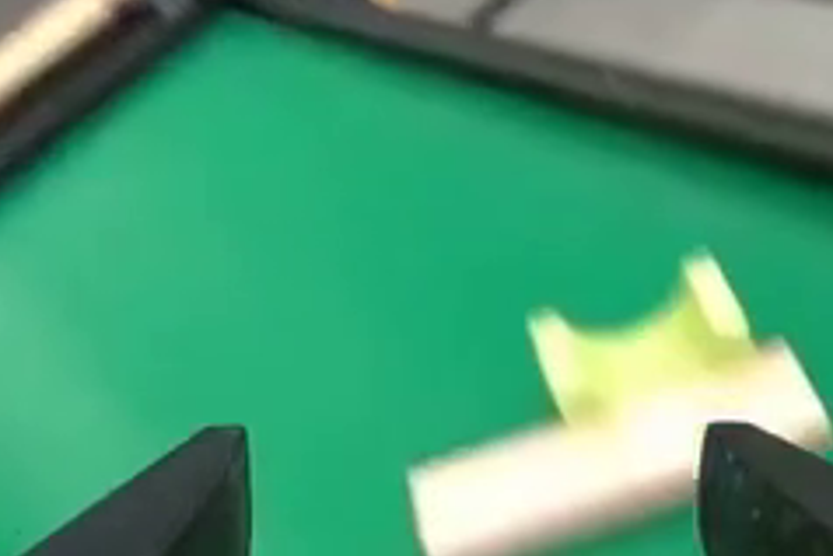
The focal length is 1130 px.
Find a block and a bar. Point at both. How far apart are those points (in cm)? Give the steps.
Block: pixel (659, 340), depth ≈ 35.1 cm
Bar: pixel (614, 480), depth ≈ 32.5 cm
Gap in the image plane ≈ 4.4 cm
Depth gap = 35.1 - 32.5 = 2.6 cm
Distance = sqrt(gap in the image plane^2 + depth gap^2) = sqrt(4.4^2 + 2.6^2) = 5.1 cm
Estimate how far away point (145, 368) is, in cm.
46.8
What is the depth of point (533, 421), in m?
0.37
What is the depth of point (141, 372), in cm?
46.6
